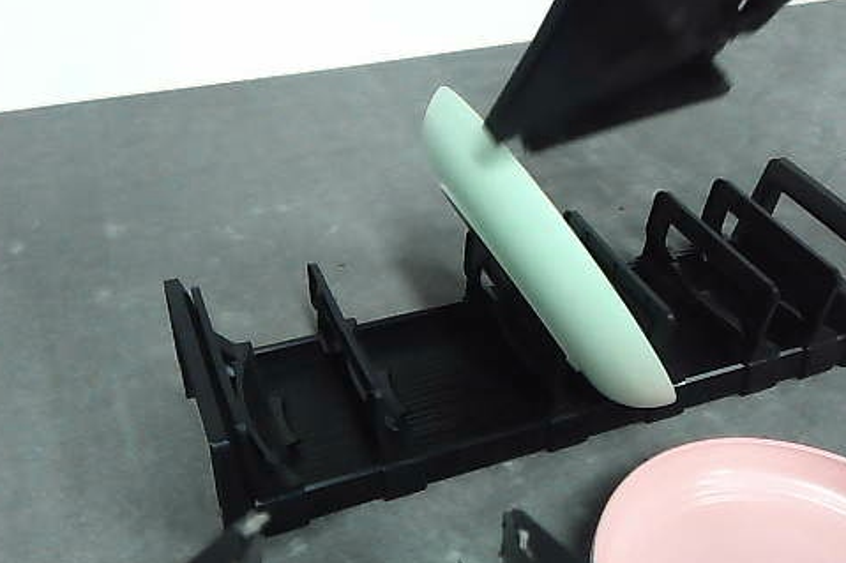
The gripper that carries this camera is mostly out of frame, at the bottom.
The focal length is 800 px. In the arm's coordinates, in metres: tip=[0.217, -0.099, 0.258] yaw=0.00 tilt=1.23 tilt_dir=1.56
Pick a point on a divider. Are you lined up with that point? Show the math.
Divider: pixel (629, 276)
Spot straight below the gripper: below the image
Gap right in the image: about 0.136 m
Gap up in the image: about 0.285 m
Image right, in the arm's axes = (cos(yaw), sin(yaw)) = (cos(0.00), sin(0.00)) = (1.000, 0.000)
Image up, in the arm's axes = (-sin(yaw), cos(yaw)) = (0.000, 1.000)
Move = gap right * image right + gap up * image up = 0.136 * (1.000, 0.000) + 0.285 * (0.000, 1.000) = (0.136, 0.285) m
Target = tip + move = (0.217, -0.099) + (0.136, 0.285) = (0.353, 0.186) m
Length of the move = sqrt(0.136^2 + 0.285^2) = 0.316 m
Lined up (within 0.02 m)? 0.316 >= 0.02, so no
